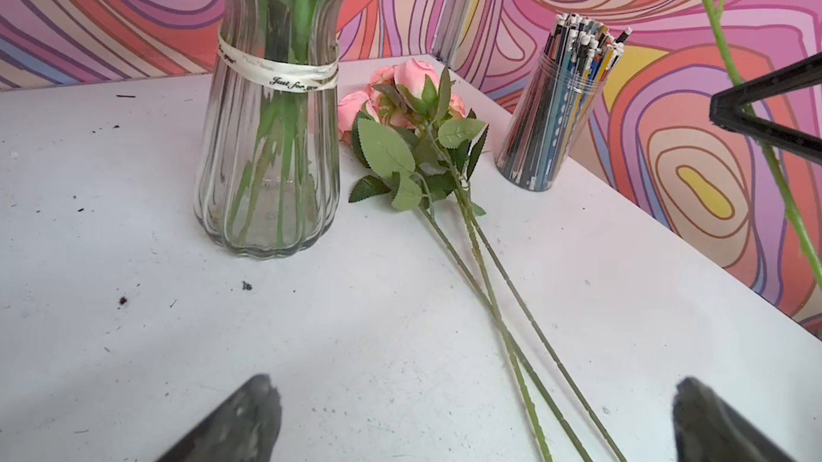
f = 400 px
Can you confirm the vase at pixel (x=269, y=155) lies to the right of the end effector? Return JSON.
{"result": false}

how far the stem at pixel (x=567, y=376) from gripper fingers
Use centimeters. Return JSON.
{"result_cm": 25.7}

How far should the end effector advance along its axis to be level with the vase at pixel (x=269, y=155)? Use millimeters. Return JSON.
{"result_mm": 177}

